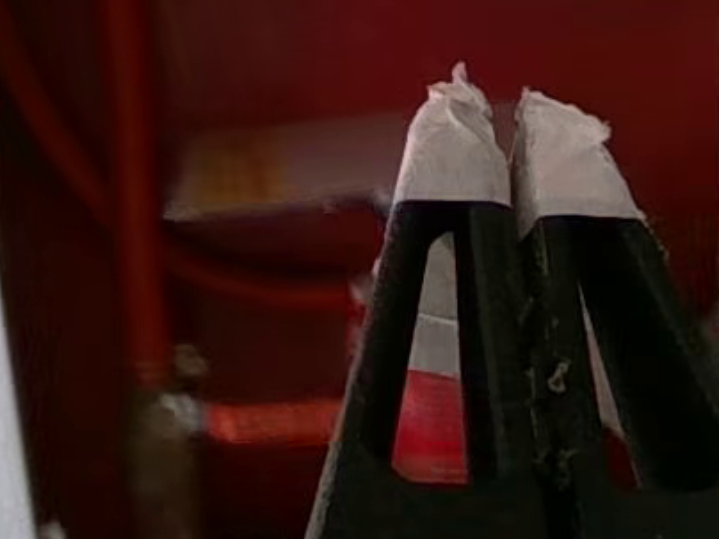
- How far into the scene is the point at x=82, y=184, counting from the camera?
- 587mm
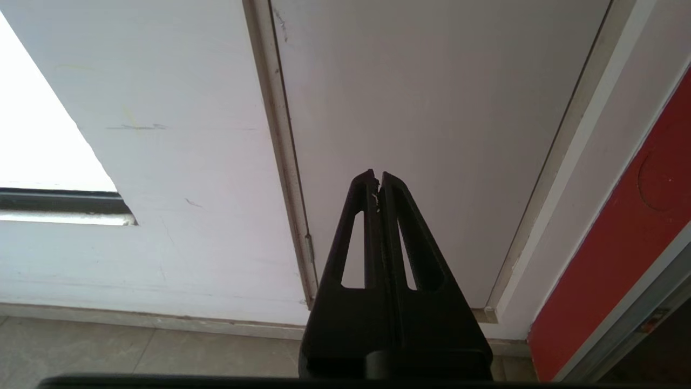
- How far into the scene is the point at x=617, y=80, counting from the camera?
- 552mm
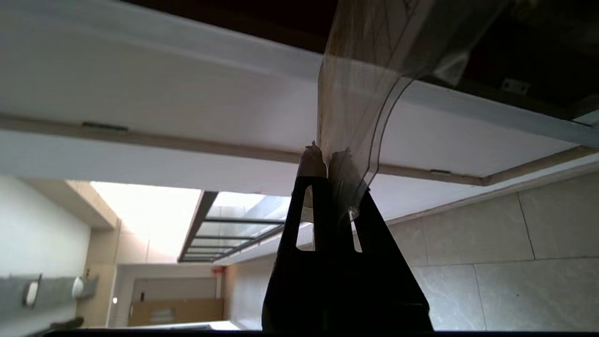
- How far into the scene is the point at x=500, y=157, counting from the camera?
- 1088mm
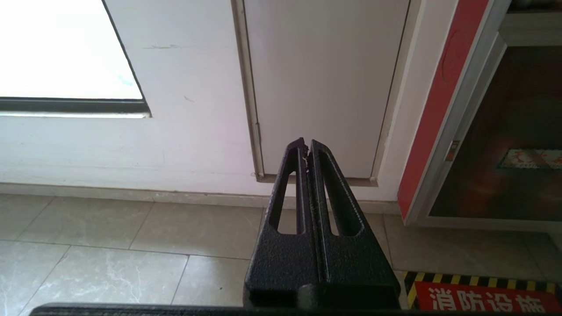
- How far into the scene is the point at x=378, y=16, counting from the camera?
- 888mm
